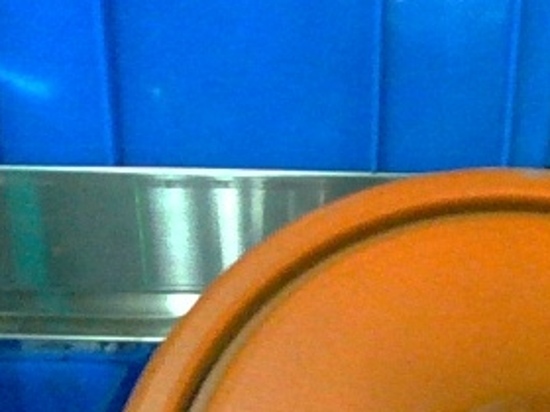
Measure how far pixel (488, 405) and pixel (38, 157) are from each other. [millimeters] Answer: ~335 millimeters
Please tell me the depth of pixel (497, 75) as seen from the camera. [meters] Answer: Estimated at 0.386 meters.
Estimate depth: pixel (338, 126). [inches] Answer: 15.8 inches.
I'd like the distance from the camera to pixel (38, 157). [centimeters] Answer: The depth is 42.6 centimeters.
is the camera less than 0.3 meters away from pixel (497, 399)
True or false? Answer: True.
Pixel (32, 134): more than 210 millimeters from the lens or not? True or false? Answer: True.
